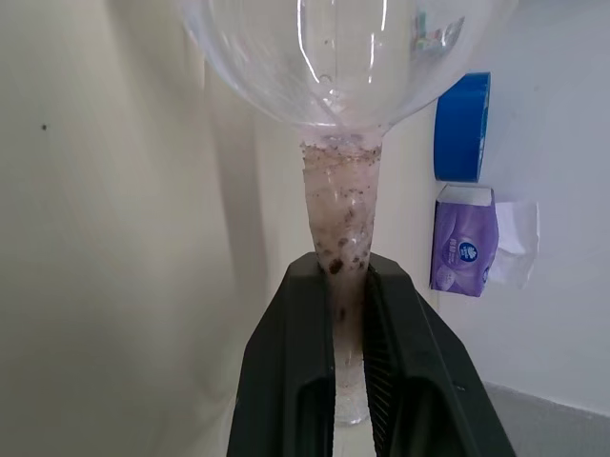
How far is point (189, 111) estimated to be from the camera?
0.085 metres

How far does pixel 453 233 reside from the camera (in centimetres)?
47.3

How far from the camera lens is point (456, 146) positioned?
40.4cm

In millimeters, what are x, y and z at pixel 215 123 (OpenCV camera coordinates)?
(-21, -27, 93)

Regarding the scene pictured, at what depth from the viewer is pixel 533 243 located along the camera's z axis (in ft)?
1.633

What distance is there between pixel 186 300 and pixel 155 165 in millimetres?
33

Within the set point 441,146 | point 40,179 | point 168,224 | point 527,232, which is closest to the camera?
point 40,179

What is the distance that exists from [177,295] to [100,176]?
33 millimetres

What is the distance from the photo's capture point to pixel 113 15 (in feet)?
0.226

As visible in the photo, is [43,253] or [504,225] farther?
[504,225]

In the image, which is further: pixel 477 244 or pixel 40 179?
pixel 477 244

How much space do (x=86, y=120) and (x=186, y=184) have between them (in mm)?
25

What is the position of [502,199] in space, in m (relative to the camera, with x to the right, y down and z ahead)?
(0.281, -0.046, 0.519)

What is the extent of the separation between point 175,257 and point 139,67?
4.1 centimetres

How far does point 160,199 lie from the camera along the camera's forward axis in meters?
0.081

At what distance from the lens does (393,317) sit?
0.223 ft

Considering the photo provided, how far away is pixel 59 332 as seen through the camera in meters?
0.068

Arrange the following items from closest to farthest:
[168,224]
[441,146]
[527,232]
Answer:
[168,224] → [441,146] → [527,232]

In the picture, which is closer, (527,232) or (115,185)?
(115,185)

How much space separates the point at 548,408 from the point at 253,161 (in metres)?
0.668

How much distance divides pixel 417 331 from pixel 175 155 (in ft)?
0.202

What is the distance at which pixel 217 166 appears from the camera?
95 millimetres

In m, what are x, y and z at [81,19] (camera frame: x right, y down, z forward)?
(-0.037, -0.037, 0.064)
